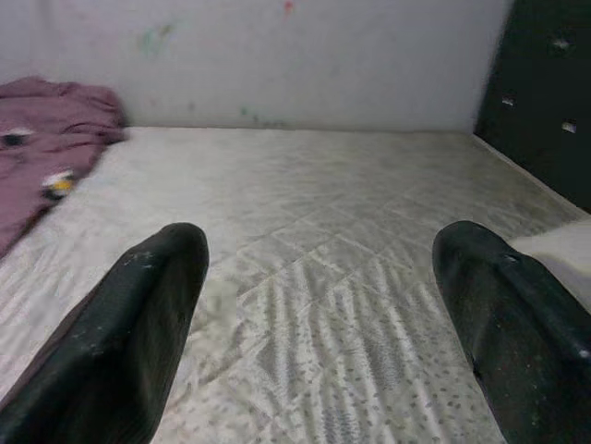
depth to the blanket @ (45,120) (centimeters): 107.3
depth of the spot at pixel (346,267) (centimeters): 69.6
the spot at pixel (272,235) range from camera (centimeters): 77.2
